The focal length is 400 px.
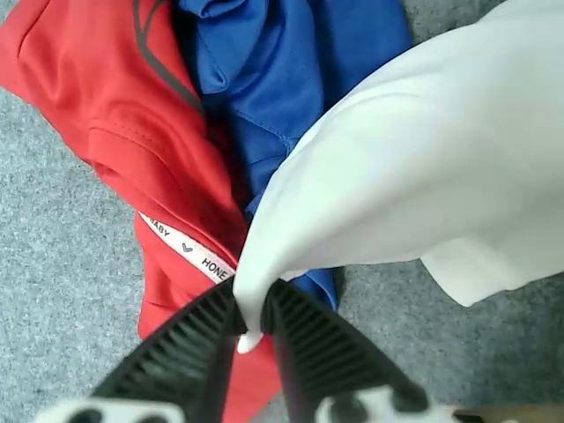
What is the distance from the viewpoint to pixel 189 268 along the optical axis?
0.576 feet

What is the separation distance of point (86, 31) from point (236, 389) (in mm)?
190

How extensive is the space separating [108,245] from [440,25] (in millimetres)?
236

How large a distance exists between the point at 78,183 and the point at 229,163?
13.5 cm

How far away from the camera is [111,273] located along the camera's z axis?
267 millimetres

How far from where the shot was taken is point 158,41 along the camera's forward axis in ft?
0.537

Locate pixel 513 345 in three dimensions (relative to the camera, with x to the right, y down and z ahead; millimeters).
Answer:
(114, 65, 195)

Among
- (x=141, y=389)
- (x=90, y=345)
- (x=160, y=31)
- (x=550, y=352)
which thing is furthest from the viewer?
(x=90, y=345)

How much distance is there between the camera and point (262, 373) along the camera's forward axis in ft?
0.690

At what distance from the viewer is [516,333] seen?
0.194m

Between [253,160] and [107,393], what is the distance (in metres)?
0.129

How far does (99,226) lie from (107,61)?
0.437 feet

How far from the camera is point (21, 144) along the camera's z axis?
28.6cm

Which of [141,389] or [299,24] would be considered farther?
[299,24]

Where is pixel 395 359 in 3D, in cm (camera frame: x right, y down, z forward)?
(6.1, 7.8, 21.1)

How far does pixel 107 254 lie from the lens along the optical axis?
10.51 inches

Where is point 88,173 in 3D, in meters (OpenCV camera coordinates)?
(-0.129, -0.026, 0.269)

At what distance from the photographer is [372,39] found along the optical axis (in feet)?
0.634

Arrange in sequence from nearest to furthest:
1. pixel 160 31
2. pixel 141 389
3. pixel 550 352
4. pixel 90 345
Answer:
1. pixel 141 389
2. pixel 160 31
3. pixel 550 352
4. pixel 90 345

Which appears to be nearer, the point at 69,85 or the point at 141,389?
the point at 141,389

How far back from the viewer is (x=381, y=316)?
21.3cm

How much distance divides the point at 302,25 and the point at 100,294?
0.702 ft

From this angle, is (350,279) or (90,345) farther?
(90,345)
